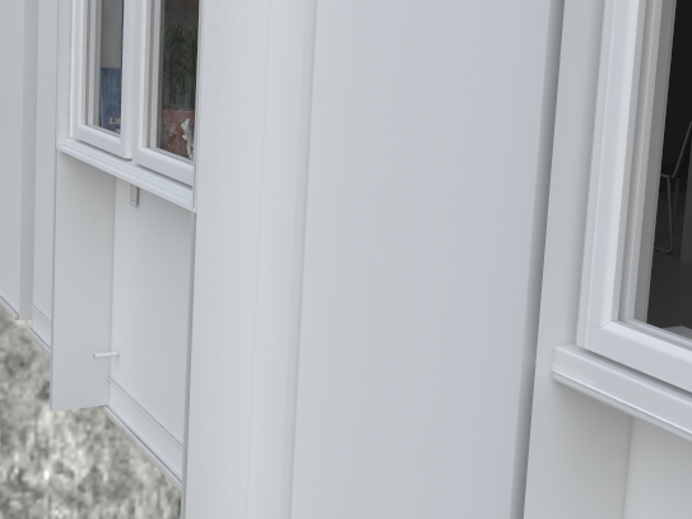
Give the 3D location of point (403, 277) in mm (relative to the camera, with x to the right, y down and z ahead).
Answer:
(103, 31, 2026)

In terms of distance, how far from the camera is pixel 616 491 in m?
1.54

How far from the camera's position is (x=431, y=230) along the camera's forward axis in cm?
194

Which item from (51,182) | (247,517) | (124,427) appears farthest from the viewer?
(51,182)

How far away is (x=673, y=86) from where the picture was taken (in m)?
9.78

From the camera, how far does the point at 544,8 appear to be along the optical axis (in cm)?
164

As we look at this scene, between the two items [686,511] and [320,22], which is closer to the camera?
[686,511]

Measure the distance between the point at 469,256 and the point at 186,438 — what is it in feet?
3.18

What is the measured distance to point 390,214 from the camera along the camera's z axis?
205cm

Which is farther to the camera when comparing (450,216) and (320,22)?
(320,22)

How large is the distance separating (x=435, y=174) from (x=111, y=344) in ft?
6.12

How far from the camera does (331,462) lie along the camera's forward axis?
2.30 metres

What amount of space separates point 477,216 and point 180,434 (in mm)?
1479

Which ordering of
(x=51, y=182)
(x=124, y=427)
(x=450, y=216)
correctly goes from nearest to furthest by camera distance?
(x=450, y=216) < (x=124, y=427) < (x=51, y=182)

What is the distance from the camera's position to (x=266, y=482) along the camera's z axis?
2517 millimetres

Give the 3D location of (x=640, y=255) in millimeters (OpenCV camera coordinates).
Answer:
(389, -5, 1478)

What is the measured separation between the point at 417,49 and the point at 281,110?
1.63ft

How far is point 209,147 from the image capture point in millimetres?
2385

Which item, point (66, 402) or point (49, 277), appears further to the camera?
point (49, 277)

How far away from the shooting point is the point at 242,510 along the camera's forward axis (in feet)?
8.57

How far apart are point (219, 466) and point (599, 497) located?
47.5 inches

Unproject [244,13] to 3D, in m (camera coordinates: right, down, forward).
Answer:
(-0.21, -0.52, 2.36)

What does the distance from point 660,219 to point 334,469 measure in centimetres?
575
